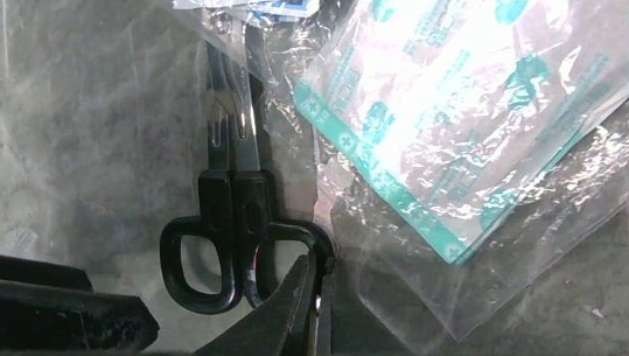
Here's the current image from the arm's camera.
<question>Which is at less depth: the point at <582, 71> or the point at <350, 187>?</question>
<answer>point at <582, 71></answer>
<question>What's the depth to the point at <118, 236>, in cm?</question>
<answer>20</answer>
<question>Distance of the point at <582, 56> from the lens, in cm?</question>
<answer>11</answer>
